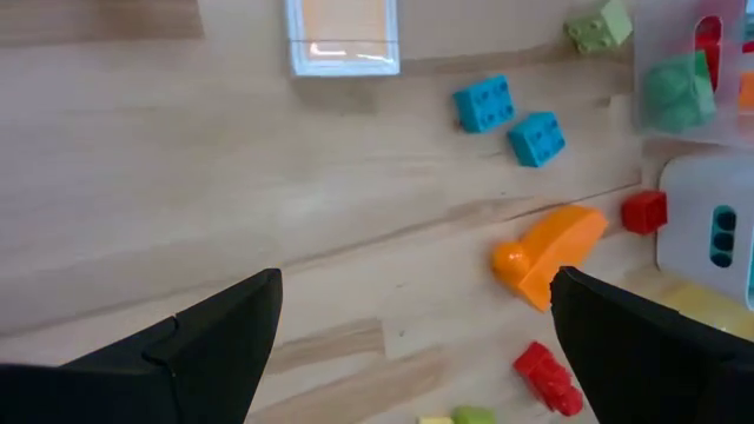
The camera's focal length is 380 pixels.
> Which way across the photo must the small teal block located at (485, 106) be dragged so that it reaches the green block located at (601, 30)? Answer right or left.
right
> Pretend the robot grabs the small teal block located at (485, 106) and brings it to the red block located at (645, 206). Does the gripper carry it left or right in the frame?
right
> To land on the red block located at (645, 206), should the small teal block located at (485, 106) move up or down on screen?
down
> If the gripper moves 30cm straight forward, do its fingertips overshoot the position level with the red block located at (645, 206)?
yep
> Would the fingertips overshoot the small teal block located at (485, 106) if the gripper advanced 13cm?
nope
